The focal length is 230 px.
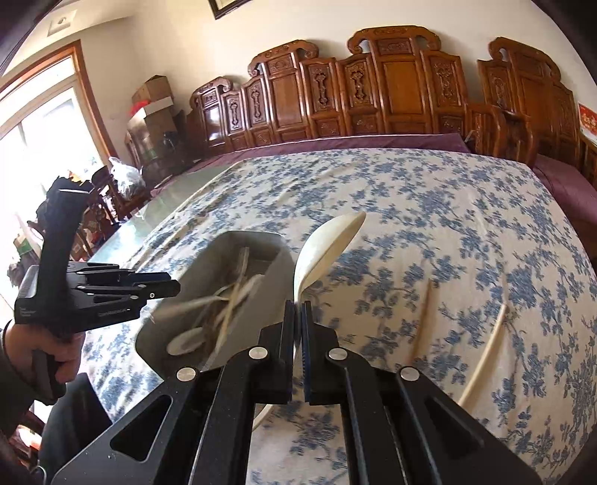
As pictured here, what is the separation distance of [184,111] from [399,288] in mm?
2262

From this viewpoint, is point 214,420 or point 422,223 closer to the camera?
point 214,420

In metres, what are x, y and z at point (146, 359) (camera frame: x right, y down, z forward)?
(-0.168, 0.120, 0.196)

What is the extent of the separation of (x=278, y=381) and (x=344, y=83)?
137.7 cm

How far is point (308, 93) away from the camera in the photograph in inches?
44.42

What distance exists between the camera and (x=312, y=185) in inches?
18.91

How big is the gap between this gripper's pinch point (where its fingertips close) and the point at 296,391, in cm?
10.3

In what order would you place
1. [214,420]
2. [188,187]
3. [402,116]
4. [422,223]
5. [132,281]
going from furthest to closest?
[402,116] → [188,187] → [422,223] → [132,281] → [214,420]

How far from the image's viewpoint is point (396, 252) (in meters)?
0.28

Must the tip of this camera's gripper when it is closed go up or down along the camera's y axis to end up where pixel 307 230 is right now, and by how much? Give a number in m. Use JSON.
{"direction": "up", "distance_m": 0.070}

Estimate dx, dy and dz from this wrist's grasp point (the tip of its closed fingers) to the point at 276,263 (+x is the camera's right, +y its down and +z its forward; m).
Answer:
(-0.023, -0.024, 0.111)

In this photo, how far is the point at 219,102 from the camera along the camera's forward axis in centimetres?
143.2

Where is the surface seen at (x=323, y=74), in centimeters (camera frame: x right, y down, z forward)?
(15.2, -101.8, 102.4)

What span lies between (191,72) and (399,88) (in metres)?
1.66

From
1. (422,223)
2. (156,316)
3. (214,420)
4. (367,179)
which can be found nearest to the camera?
(214,420)

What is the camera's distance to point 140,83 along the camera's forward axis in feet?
4.79

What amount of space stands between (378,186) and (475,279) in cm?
26.5

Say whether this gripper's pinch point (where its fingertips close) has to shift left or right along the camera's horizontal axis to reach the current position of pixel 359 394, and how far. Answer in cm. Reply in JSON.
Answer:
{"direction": "right", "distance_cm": 1.7}

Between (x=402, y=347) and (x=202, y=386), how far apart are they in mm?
184

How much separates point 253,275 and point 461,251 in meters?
0.28

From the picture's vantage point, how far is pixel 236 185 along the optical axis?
2.008 ft

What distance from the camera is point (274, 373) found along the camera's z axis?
0.07m

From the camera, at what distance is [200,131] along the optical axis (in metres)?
1.66

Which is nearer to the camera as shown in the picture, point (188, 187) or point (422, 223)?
point (422, 223)

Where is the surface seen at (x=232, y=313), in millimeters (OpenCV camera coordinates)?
(-79, 75, 265)

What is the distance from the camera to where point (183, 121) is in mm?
1711

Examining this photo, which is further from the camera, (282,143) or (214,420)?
(282,143)
